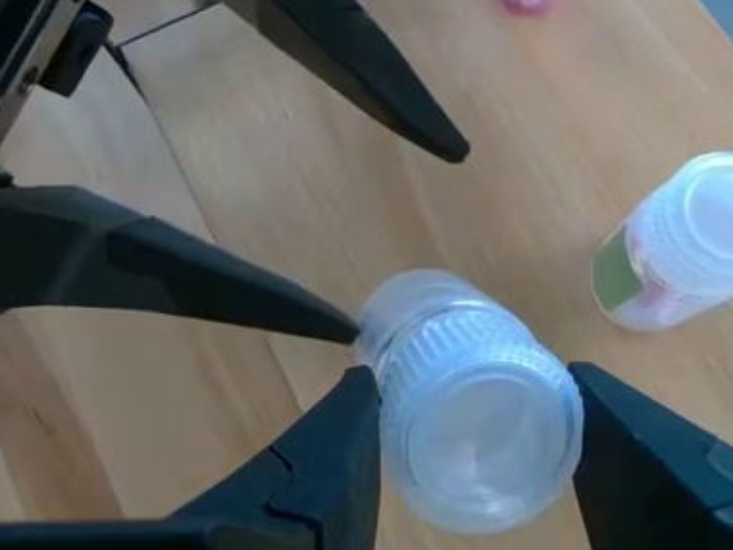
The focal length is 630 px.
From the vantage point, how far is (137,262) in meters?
0.124

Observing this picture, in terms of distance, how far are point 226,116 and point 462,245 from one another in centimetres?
16.1

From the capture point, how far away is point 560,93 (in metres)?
0.372

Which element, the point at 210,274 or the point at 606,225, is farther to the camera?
the point at 606,225

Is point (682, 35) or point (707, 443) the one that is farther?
point (682, 35)

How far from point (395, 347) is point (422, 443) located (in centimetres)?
1.9

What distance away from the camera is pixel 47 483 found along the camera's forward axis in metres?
0.330

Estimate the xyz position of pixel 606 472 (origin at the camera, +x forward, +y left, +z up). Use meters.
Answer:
(0.080, -0.032, -0.026)

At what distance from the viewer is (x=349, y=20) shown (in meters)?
0.129

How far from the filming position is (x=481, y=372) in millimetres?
89

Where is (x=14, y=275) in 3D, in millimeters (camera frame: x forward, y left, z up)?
(118, 64, 0)

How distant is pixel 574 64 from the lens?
14.84 inches

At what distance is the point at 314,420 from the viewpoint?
0.272 ft

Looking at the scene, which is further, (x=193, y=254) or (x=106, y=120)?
(x=106, y=120)

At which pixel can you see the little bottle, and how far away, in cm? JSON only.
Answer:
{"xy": [468, 400], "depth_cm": 9.0}

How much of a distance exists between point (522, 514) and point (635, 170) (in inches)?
12.27

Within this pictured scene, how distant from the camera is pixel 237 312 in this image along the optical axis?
0.134m
